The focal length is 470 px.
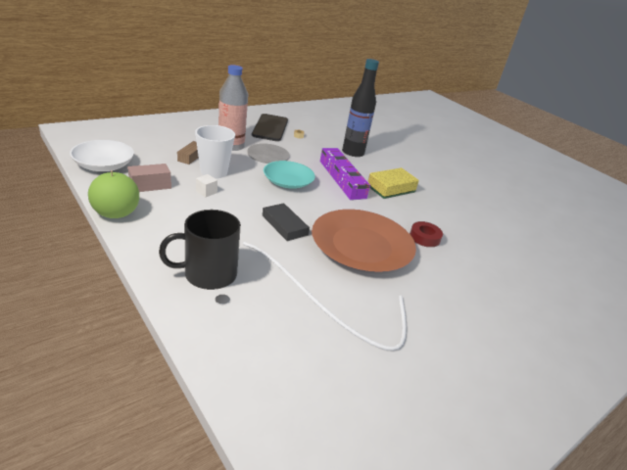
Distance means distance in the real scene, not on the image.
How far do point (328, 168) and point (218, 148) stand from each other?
10.53 inches

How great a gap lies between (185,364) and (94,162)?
56.0 centimetres

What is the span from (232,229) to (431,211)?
1.573ft

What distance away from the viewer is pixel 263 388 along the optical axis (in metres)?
0.586

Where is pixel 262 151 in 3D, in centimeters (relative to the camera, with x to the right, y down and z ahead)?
(-12.2, -20.0, 112.5)

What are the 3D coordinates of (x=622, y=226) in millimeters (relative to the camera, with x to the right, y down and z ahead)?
(734, -20, 1095)

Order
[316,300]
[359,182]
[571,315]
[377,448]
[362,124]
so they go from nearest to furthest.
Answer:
1. [377,448]
2. [316,300]
3. [571,315]
4. [359,182]
5. [362,124]

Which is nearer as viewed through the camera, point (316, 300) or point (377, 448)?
point (377, 448)

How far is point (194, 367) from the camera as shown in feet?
1.957

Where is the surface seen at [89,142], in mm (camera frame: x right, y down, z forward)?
(-461, -191, 983)

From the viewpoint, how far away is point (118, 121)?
1.147m

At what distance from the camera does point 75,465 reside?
131.3 centimetres

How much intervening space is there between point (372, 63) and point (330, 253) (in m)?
0.508

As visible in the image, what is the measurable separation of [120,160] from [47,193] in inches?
64.54

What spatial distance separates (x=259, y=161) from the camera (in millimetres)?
1085

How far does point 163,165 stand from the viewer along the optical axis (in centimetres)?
93.0

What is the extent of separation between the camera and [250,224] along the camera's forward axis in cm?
87.3

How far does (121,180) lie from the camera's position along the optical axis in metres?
0.797

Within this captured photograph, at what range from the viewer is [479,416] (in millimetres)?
596

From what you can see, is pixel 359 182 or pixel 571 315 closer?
pixel 571 315

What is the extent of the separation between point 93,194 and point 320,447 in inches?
21.37

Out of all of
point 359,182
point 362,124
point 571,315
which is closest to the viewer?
point 571,315
